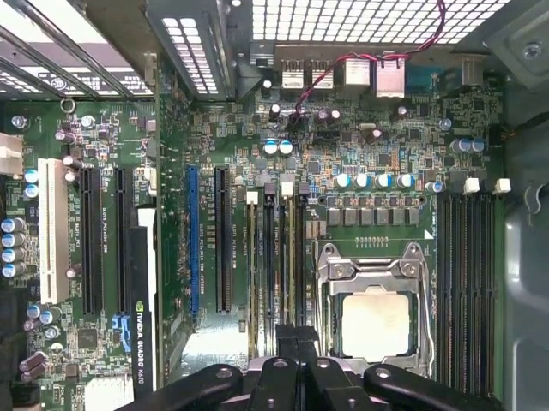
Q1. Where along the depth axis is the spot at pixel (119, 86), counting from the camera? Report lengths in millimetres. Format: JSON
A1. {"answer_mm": 191}

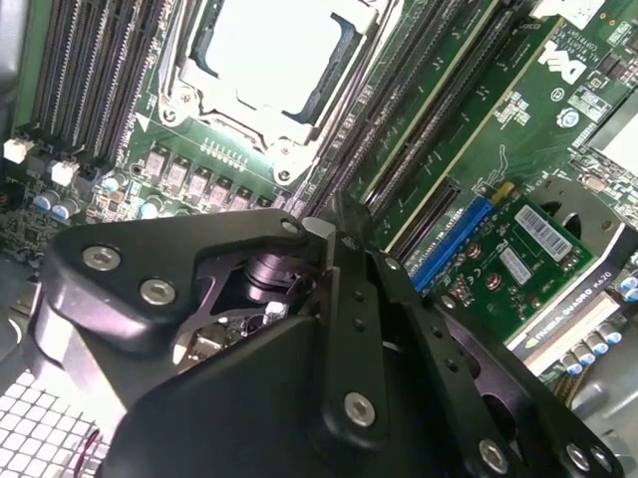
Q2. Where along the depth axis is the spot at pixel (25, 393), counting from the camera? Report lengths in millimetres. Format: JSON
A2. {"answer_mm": 165}

